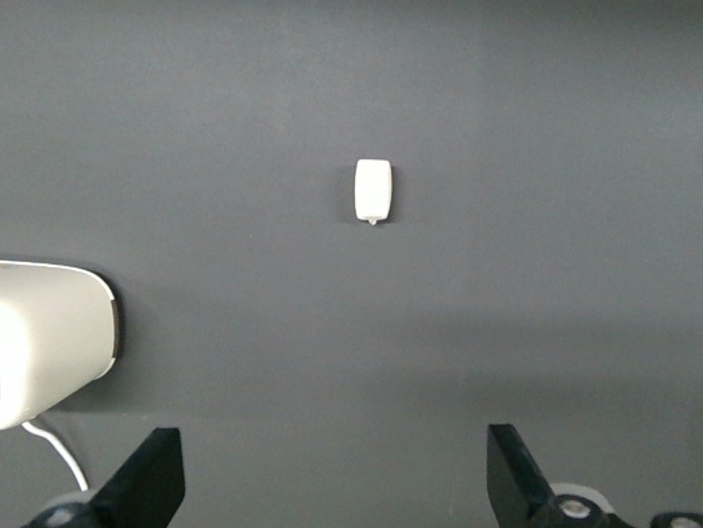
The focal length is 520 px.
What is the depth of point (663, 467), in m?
0.611
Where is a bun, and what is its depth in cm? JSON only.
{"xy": [374, 188], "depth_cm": 54.4}
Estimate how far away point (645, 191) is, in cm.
56.5
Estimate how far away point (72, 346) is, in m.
0.519
